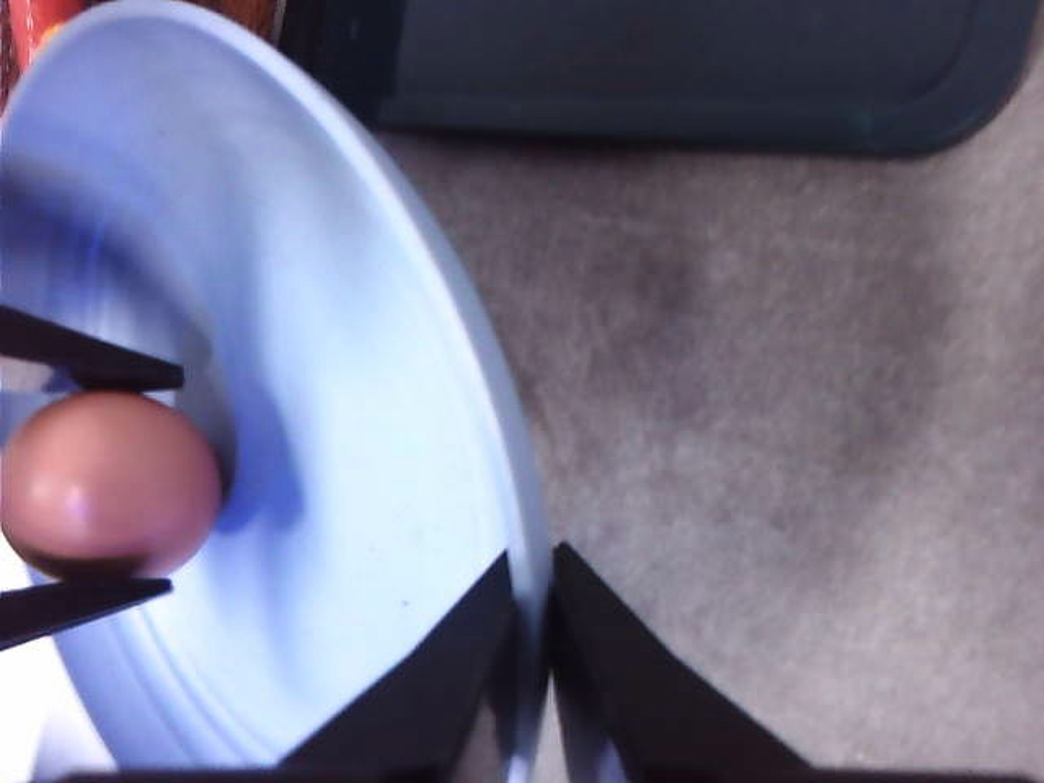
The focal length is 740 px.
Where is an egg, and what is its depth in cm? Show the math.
Location: (110, 488)
Edges: (110, 392), (110, 575)
Size in the image = 575 - 392 = 183 px
Real size ≈ 4.2 cm
Depth = focal length * real size / size in the image = 740 * 4.2 / 183 = 17.0 cm
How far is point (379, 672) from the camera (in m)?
0.158
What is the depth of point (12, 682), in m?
0.411
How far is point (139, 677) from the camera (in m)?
0.204
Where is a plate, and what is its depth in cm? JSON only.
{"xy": [201, 212], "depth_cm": 16.9}
